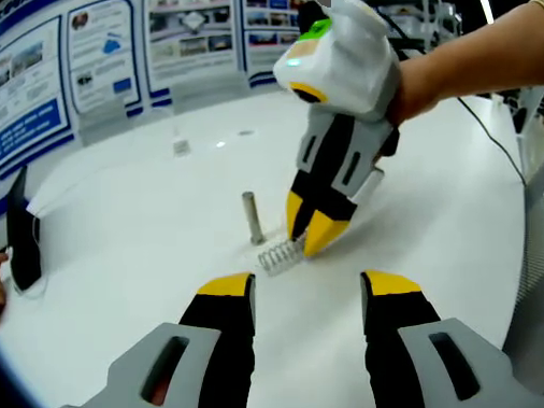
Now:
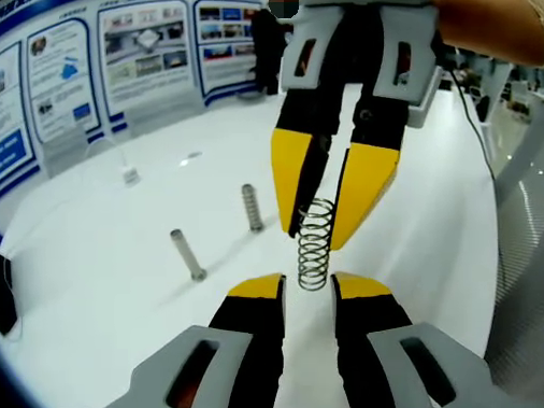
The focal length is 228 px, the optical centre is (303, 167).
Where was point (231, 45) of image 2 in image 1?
[277, 33]
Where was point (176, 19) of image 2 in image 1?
[223, 4]
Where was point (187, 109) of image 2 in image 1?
[232, 91]
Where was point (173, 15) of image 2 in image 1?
[220, 0]
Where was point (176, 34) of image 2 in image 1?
[223, 18]
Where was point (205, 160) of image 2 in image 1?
[256, 139]
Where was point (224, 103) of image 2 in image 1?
[269, 89]
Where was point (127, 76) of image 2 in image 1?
[171, 55]
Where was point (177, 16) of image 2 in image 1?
[224, 1]
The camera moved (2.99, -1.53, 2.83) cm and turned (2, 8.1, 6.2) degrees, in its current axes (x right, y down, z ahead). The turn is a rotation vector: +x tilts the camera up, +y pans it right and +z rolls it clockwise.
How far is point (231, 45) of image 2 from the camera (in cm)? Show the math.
Same point in image 1: (277, 33)
Lens distortion: too large to triangulate
Depth by eye ≈ 216.1 cm
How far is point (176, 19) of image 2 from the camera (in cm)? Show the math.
Same point in image 1: (223, 4)
Lens distortion: too large to triangulate
Depth by eye ≈ 159.7 cm
